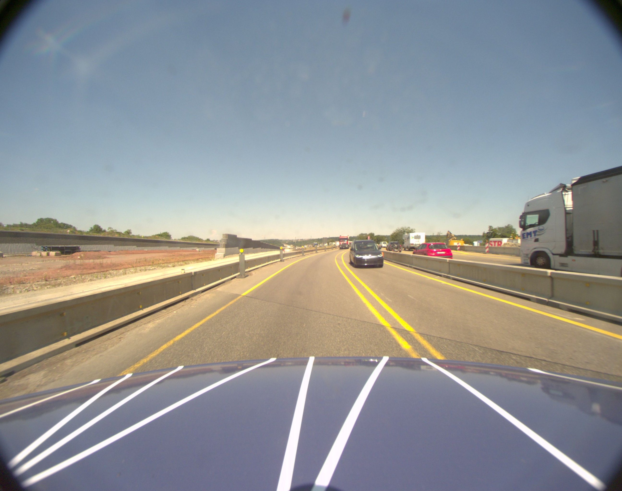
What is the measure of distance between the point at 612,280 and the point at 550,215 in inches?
140

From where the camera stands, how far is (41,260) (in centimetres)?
3290

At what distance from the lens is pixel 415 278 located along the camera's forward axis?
10.1 metres

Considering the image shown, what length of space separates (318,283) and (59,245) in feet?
240

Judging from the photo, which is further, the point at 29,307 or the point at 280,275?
the point at 280,275

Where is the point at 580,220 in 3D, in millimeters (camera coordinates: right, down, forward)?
(10741, -1095, 8734)

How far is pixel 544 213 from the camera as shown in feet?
33.8

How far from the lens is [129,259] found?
37427mm

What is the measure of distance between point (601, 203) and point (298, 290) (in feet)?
37.8

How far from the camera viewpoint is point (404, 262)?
1424 centimetres

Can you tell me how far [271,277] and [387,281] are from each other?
5.84 meters

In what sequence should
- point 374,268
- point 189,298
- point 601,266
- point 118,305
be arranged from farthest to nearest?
point 374,268 → point 601,266 → point 189,298 → point 118,305

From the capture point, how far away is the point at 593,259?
8.27 m

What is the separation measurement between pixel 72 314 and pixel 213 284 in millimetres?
5242

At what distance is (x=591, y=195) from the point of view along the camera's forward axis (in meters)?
8.25

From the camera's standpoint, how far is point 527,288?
549cm

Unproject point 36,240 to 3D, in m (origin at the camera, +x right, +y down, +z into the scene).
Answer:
(-59.59, -1.62, 47.22)

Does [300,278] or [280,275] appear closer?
[300,278]

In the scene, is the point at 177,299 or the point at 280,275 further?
the point at 280,275

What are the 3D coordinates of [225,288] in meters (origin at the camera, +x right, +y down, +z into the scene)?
(-3.55, 1.67, 8.95)

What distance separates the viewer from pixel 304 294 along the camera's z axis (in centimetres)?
758

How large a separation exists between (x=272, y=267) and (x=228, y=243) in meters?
32.4

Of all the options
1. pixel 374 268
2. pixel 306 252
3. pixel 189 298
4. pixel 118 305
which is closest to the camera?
pixel 118 305
